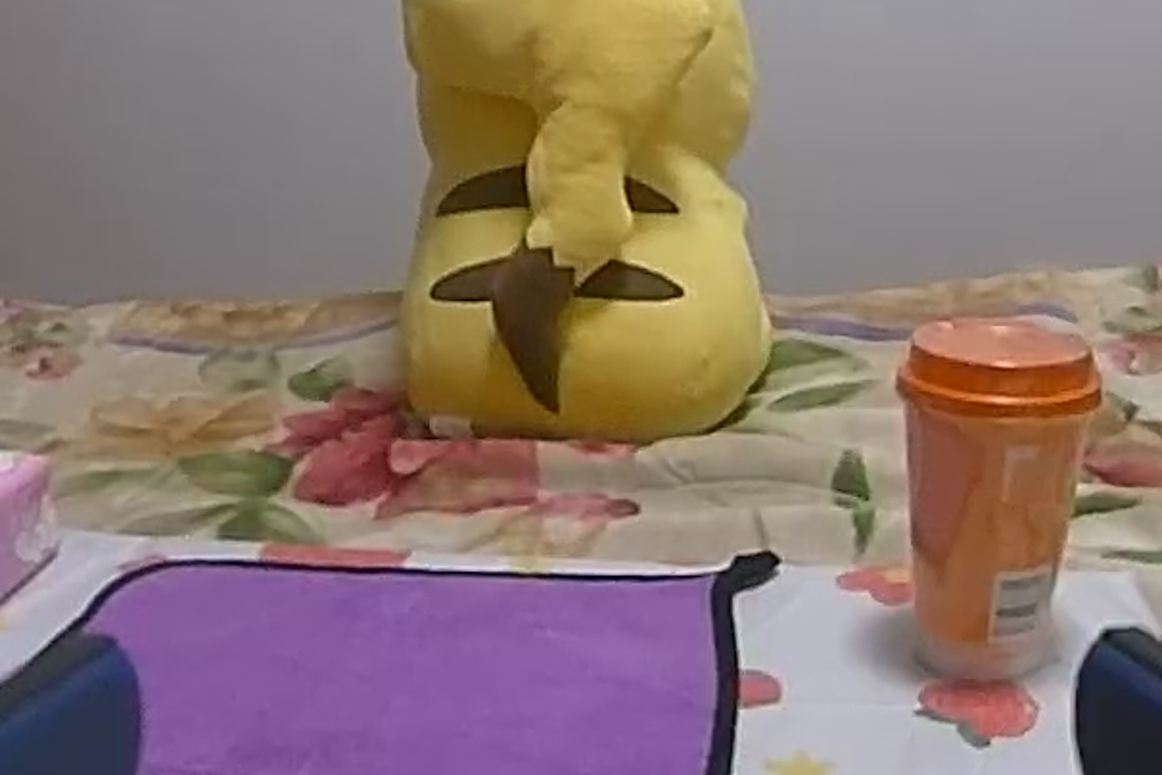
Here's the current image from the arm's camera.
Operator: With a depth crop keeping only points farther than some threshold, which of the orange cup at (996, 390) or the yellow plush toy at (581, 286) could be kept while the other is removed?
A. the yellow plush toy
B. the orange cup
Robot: A
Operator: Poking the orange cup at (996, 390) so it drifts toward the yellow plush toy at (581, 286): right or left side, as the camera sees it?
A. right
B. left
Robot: A
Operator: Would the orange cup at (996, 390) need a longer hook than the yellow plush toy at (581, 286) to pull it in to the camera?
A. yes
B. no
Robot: B
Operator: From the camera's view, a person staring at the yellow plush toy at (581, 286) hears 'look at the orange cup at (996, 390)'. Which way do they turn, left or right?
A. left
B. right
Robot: B
